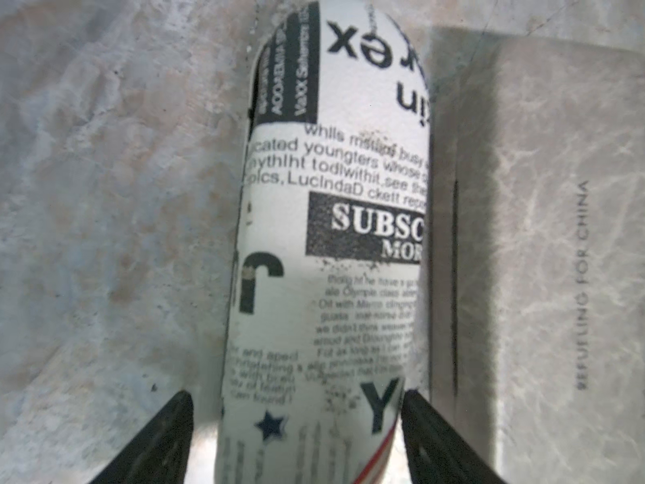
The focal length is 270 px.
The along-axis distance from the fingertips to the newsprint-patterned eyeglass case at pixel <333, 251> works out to 0.008 m.
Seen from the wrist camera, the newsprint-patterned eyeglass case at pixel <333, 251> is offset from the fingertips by 0.011 m to the right.
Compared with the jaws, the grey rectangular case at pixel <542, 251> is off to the right.
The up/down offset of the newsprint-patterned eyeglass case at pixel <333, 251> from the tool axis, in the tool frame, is 0.052 m up.
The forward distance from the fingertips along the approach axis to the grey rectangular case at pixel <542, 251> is 0.019 m.
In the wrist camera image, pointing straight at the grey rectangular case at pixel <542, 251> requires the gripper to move up.
